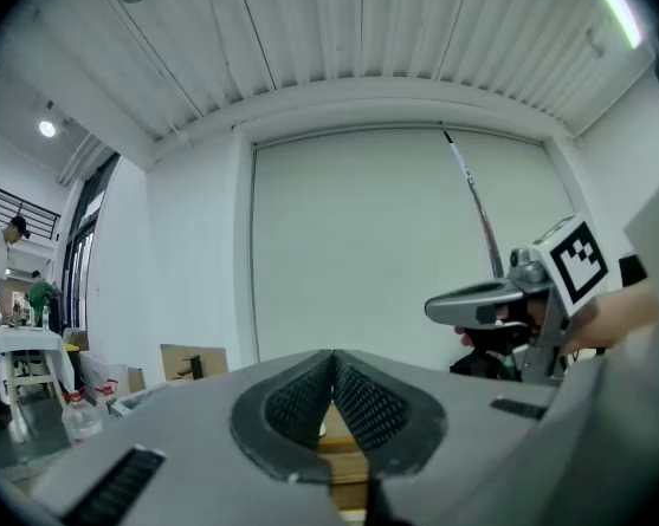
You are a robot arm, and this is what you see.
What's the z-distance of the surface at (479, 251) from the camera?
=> The camera is 1053 millimeters from the surface at (479, 251).
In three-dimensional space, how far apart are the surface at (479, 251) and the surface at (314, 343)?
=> Around 1295 millimeters.
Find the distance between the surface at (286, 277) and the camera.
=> Somewhere near 1116 millimeters.
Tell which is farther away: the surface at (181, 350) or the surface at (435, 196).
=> The surface at (435, 196) is more distant.
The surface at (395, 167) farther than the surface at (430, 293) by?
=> About 186 millimeters further away.
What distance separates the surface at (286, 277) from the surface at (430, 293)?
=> That's roughly 917 millimeters.
